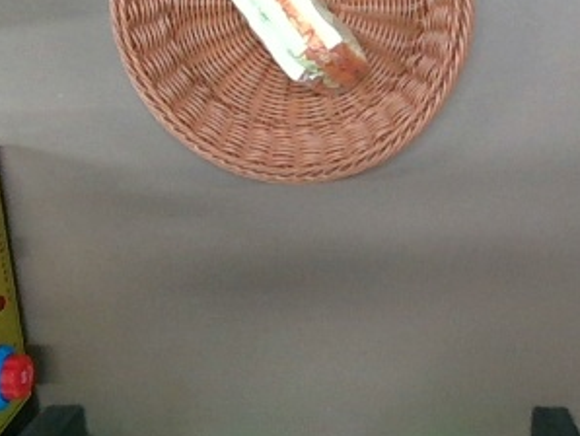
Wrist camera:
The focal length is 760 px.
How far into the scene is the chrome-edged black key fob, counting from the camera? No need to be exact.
Chrome-edged black key fob not visible.

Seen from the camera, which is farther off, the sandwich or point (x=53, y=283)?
Point (x=53, y=283).

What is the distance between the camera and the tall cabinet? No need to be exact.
Not in frame.

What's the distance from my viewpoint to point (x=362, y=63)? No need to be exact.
0.61 m.

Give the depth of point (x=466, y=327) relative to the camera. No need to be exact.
0.73 m.

